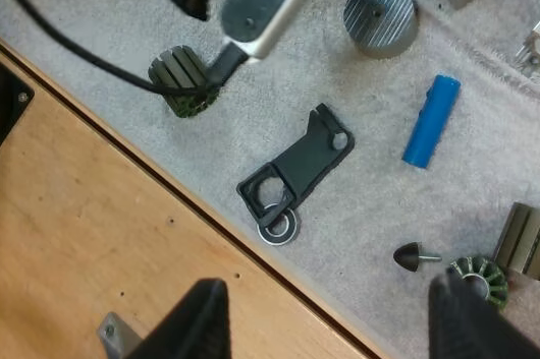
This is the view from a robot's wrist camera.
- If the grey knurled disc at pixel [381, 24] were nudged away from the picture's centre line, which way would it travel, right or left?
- Right.
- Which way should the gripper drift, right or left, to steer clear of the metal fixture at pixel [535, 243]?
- Left.
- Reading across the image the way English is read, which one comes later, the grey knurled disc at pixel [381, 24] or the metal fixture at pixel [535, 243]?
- The metal fixture.
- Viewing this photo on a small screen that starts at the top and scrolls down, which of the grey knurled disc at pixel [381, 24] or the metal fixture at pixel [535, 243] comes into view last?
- The metal fixture.
